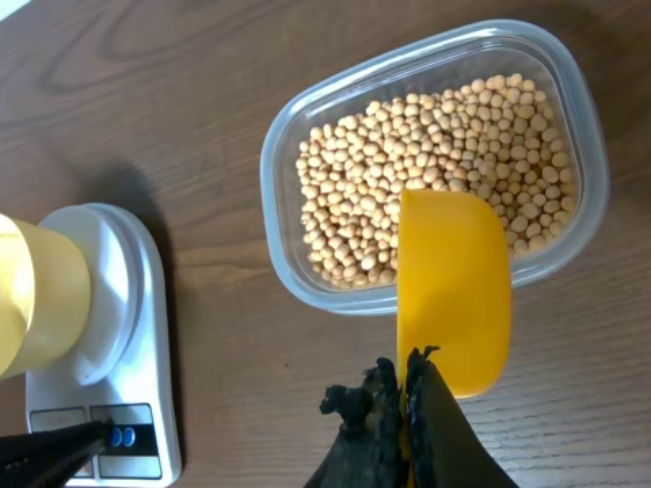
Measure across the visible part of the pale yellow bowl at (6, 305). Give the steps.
Actual size ≈ 9.9 cm
Edge pixels: (25, 222), (25, 370)
Size in the image = 370 - 222 = 148 px
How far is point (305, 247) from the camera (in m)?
0.232
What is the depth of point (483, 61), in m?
0.211
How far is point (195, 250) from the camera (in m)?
0.341
